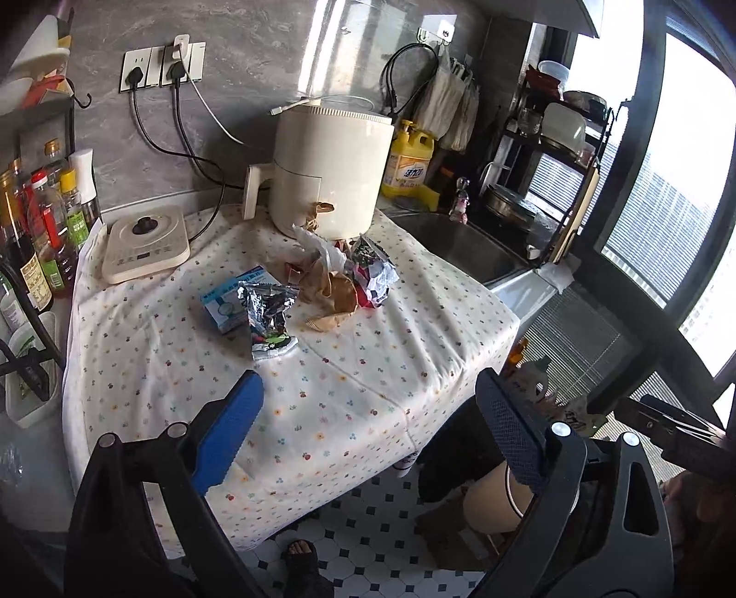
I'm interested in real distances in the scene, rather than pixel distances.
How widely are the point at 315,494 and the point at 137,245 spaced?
48.7 cm

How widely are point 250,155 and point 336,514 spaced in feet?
4.031

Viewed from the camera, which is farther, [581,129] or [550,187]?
[550,187]

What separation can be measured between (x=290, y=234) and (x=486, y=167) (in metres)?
0.692

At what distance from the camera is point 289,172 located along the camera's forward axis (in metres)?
0.443

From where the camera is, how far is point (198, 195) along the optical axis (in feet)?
1.739

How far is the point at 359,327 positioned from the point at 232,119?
1.689 feet

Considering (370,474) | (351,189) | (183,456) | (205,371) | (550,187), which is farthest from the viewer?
(550,187)

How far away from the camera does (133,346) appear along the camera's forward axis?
26.6 cm

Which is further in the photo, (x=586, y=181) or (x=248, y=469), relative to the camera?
(x=586, y=181)

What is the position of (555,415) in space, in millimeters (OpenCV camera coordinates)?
(737, 472, 854)

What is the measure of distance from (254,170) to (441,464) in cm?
131.7

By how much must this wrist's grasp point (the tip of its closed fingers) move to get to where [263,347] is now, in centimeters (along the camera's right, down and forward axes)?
(-11.8, 2.6, 17.3)

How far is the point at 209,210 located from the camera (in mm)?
524

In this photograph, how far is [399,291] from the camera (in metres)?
0.474

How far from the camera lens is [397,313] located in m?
0.425

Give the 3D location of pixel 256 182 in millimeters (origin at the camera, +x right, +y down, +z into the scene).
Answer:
(-207, -210, 474)

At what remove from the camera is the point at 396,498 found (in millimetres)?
952

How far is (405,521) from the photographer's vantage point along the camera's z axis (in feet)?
2.865

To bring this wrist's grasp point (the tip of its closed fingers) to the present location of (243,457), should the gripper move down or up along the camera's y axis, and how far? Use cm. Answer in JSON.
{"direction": "down", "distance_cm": 12.1}

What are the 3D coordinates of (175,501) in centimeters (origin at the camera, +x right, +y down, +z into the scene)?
(-4.6, 5.0, 4.2)

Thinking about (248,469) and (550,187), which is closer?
(248,469)

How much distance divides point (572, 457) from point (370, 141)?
1.624 feet

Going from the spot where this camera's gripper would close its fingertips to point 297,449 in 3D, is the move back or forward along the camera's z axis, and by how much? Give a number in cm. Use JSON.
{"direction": "forward", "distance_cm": 10.8}

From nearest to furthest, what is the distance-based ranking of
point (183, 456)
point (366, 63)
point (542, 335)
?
point (183, 456), point (366, 63), point (542, 335)

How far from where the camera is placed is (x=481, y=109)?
745 mm

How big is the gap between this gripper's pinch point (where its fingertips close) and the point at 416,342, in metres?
0.266
